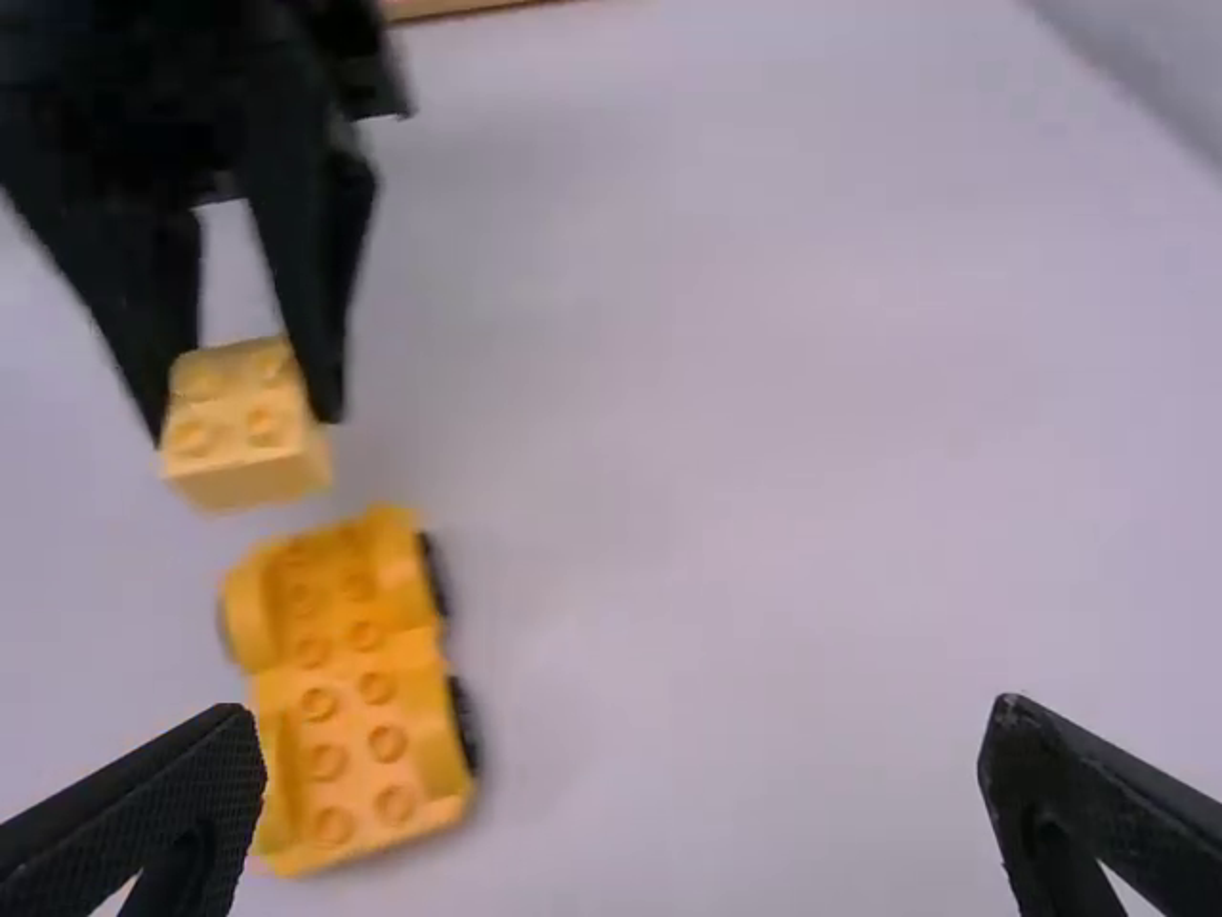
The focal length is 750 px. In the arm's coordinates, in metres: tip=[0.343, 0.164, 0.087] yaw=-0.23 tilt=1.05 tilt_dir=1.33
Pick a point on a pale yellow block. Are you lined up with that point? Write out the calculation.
Pale yellow block: pixel (243, 444)
Where the gripper would land if lowered straight down: (619, 864)
Error right in the image ≈ -0.084 m
Error up in the image ≈ 0.075 m
Image right, in the arm's axes = (cos(yaw), sin(yaw)) = (cos(-0.23), sin(-0.23)) = (0.974, -0.228)
Image up, in the arm's axes = (-sin(yaw), cos(yaw)) = (0.228, 0.974)
Move = error right · image right + error up · image up = -0.084 · (0.974, -0.228) + 0.075 · (0.228, 0.974) = (-0.065, 0.092) m
Goal = tip + move = (0.343, 0.164) + (-0.065, 0.092) = (0.278, 0.256) m
Length of the move = √((-0.065)² + 0.092²) = 0.113 m
Lined up (within 0.02 m)? 0.113 ≥ 0.02, so no
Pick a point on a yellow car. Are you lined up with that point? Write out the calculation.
Yellow car: pixel (333, 612)
Where the gripper would land if lowered straight down: (619, 864)
Error right in the image ≈ -0.083 m
Error up in the image ≈ 0.063 m
Image right, in the arm's axes = (cos(yaw), sin(yaw)) = (cos(-0.23), sin(-0.23)) = (0.974, -0.228)
Image up, in the arm's axes = (-sin(yaw), cos(yaw)) = (0.228, 0.974)
Move = error right · image right + error up · image up = -0.083 · (0.974, -0.228) + 0.063 · (0.228, 0.974) = (-0.066, 0.080) m
Goal = tip + move = (0.343, 0.164) + (-0.066, 0.080) = (0.277, 0.244) m
Length of the move = √((-0.066)² + 0.080²) = 0.104 m
Lined up (within 0.02 m)? 0.104 ≥ 0.02, so no
